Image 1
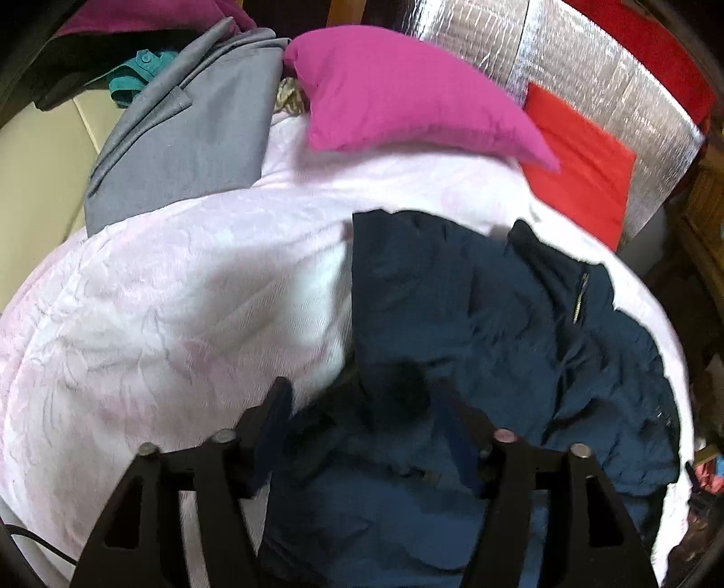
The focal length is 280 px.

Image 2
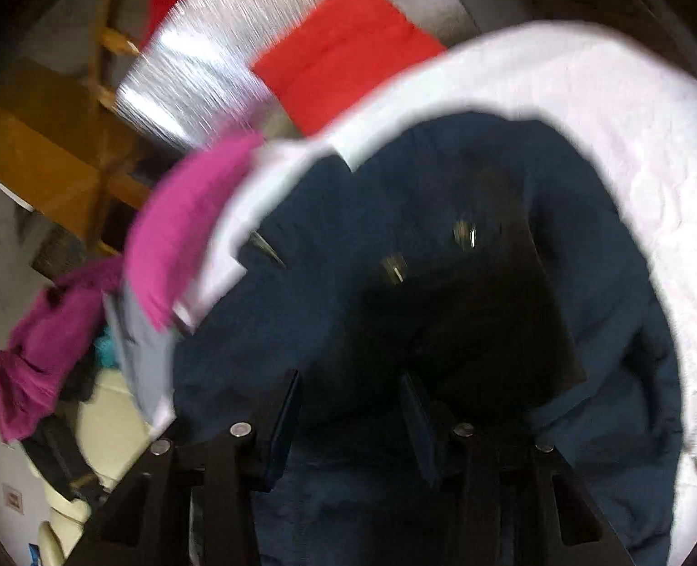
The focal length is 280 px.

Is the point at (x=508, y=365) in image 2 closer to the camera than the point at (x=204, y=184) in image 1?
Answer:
yes
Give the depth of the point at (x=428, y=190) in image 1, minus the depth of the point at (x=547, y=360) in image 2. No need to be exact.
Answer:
10 inches
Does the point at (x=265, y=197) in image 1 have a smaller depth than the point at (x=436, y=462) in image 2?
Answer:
no
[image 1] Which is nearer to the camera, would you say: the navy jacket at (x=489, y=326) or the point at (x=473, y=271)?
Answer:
the navy jacket at (x=489, y=326)
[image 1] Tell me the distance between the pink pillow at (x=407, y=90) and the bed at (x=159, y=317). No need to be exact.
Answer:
around 13 inches
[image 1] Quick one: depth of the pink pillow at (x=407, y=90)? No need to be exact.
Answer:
around 9 inches
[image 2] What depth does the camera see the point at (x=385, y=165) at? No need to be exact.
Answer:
around 9 inches
